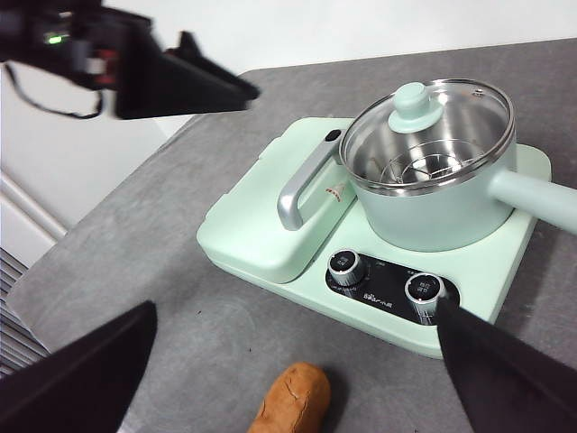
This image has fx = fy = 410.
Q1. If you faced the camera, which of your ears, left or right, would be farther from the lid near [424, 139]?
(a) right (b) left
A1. a

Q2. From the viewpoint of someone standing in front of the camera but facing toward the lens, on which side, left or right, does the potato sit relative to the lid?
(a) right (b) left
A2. a

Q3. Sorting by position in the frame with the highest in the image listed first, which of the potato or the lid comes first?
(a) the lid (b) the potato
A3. a

